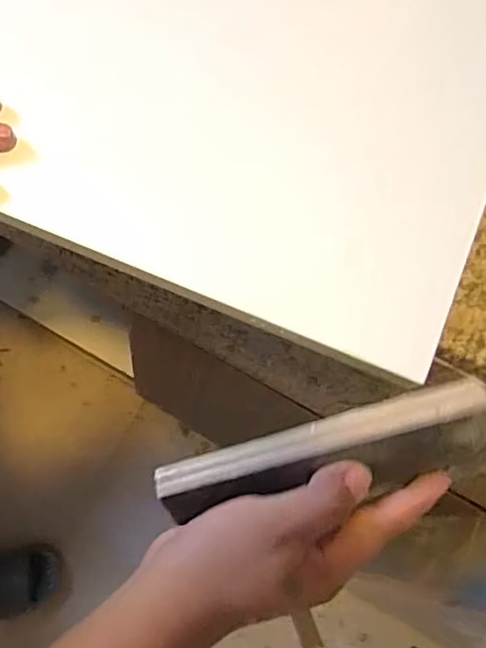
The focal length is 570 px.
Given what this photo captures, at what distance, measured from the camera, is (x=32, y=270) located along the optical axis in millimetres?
1131

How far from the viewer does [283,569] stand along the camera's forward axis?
0.878ft

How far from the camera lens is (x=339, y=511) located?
0.954 feet

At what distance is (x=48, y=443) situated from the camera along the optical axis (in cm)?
114.7

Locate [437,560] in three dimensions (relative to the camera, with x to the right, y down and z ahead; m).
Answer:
(0.200, 0.263, 0.674)

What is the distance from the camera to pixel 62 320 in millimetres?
1109

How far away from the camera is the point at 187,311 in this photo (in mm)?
525

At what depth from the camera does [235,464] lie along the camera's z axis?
0.310 m

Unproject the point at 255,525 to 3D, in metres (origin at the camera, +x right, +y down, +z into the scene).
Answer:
(0.002, 0.098, 0.277)

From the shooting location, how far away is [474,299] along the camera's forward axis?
0.388 metres

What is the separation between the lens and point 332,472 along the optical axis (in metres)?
0.303
